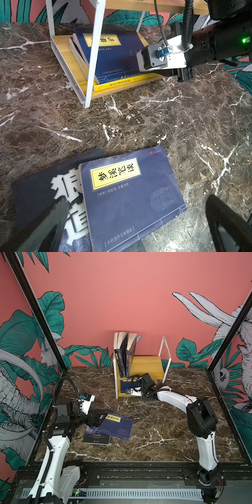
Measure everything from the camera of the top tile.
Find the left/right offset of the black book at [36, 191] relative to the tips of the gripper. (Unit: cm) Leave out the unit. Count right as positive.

-14.8

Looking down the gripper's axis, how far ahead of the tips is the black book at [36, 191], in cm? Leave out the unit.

8.7

